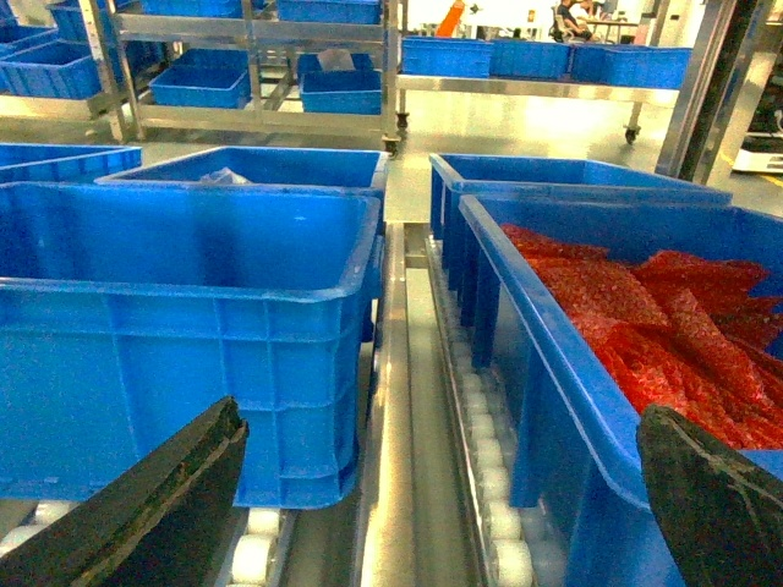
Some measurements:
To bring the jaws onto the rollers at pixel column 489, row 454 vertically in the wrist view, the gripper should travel 24.6 cm down.
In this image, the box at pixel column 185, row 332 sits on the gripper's left.
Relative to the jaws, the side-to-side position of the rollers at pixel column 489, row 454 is 6.2 cm to the right.
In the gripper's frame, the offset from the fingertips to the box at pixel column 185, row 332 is 13.7 cm to the left, 8.5 cm down and 15.8 cm forward.
